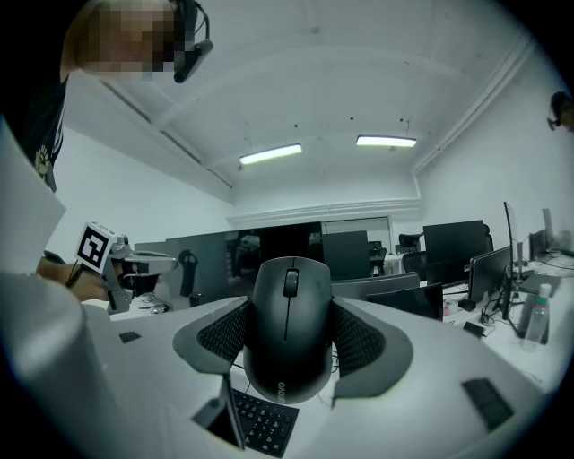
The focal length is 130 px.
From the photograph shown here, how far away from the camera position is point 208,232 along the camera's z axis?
2.926 meters

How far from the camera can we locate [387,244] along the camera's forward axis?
134.80 inches

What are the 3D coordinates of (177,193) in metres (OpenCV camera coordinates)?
(-2.199, -0.733, 2.167)

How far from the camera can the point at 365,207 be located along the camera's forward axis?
3.117 metres

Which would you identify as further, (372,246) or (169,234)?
(372,246)

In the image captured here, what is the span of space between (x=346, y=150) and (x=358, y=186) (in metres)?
0.965

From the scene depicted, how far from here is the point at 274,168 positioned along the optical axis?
364.4cm

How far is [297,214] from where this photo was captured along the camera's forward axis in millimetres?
3491

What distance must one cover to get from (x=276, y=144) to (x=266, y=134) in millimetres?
322

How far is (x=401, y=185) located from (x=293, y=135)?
3.024 metres

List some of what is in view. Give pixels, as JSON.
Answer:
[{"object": "mouse", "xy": [289, 328]}]

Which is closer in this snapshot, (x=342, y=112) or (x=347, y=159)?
(x=342, y=112)

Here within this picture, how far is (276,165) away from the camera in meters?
3.504

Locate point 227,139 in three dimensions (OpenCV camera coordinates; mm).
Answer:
(-1352, -1991, 2485)

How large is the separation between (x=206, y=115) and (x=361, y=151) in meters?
3.476

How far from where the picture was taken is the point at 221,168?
3.465 meters

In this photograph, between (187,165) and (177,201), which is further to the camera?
(187,165)

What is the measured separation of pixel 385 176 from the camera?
119.93 inches
